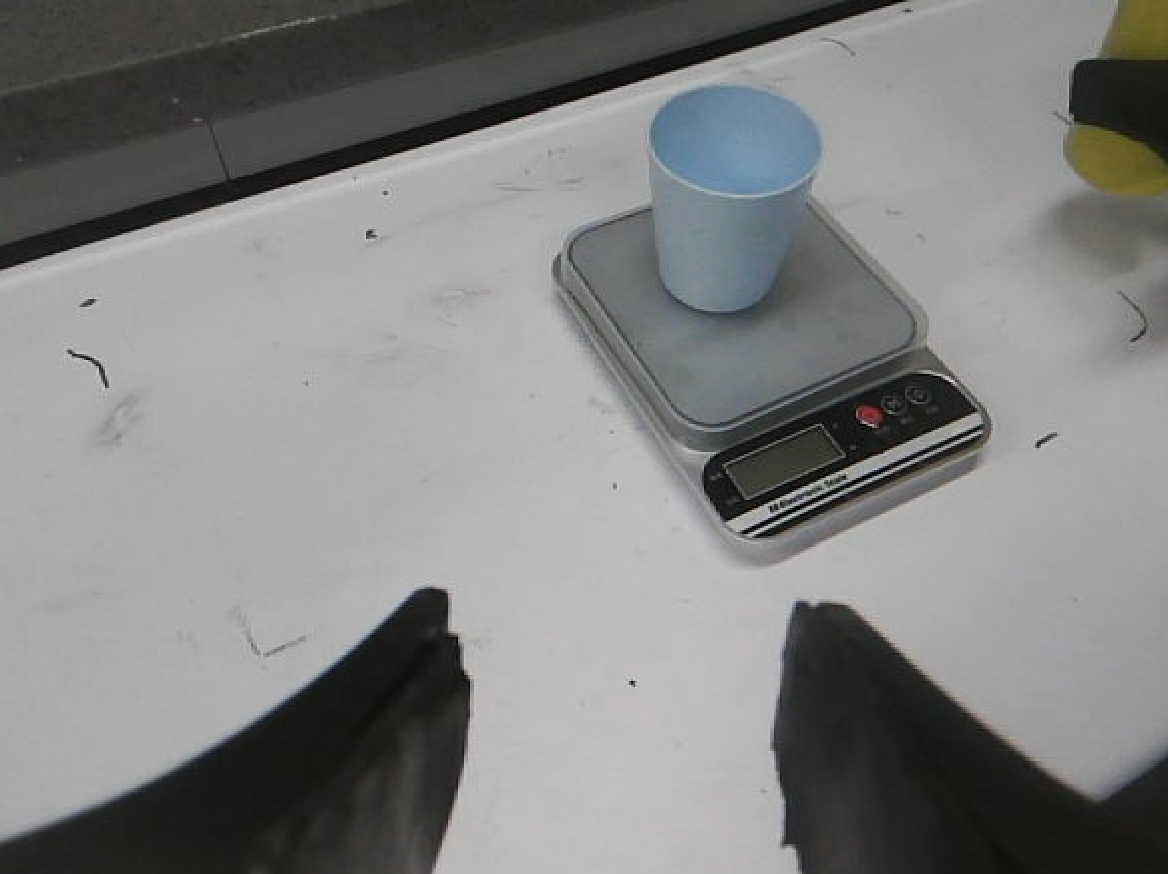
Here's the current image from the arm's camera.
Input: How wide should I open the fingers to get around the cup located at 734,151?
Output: 65 mm
